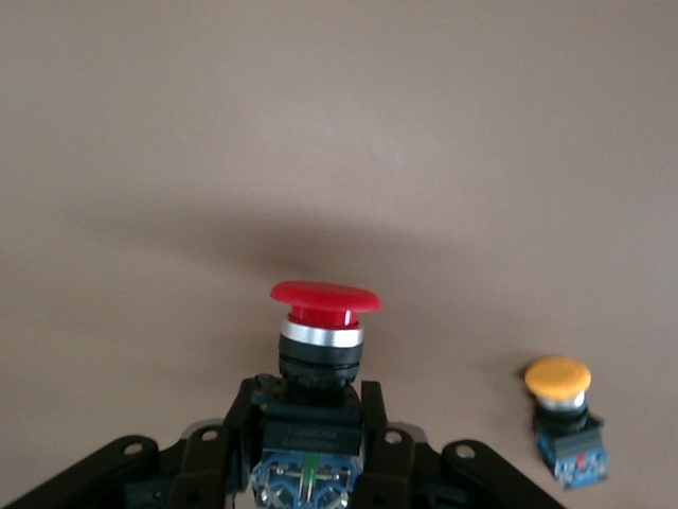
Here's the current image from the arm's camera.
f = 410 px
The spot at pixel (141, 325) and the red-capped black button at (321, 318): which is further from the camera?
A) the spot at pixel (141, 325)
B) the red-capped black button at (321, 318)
A) the spot at pixel (141, 325)

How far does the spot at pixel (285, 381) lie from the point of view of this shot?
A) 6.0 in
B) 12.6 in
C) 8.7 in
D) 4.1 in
A) 6.0 in

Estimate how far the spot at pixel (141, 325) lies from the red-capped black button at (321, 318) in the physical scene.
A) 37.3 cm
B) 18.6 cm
B) 18.6 cm

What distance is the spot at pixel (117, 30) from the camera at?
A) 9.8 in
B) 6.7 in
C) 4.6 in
A) 9.8 in

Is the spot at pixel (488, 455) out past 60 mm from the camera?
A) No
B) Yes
B) Yes

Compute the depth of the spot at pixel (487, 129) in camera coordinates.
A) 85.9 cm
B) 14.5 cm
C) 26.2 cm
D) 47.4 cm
C) 26.2 cm

